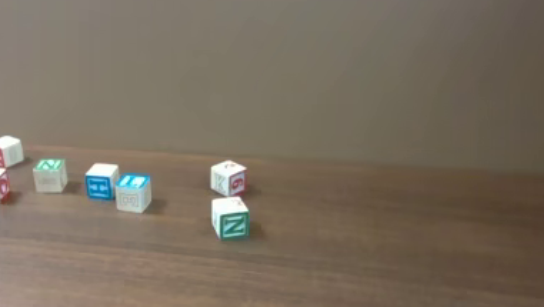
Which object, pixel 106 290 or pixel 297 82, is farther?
pixel 297 82

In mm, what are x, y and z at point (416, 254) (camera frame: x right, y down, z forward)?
(133, 96, 453)

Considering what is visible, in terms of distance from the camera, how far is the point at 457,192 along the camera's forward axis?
1.905 ft

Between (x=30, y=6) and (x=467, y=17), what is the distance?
529 mm

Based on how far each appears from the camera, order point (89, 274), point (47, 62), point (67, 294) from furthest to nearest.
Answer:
point (47, 62), point (89, 274), point (67, 294)

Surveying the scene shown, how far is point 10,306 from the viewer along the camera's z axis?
339mm

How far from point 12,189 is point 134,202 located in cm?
16.0

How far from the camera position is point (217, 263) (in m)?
0.414

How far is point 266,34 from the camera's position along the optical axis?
57.4cm

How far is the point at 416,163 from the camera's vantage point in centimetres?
64.2

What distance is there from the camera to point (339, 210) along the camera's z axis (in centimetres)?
51.6

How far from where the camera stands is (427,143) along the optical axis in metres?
0.631

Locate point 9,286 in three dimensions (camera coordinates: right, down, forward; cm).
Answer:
(-22.0, 11.1, 35.9)

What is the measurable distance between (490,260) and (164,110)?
412 millimetres

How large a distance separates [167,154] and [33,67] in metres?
0.216

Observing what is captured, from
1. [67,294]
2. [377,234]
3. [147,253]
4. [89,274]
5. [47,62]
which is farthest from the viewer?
[47,62]

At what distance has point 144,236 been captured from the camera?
44.2 cm

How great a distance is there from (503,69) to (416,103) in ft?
0.337

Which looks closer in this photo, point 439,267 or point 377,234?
point 439,267

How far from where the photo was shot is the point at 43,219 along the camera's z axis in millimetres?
453

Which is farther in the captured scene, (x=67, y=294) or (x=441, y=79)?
(x=441, y=79)

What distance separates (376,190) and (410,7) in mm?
215

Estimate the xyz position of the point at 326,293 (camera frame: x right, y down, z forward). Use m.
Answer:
(0.044, 0.116, 0.389)
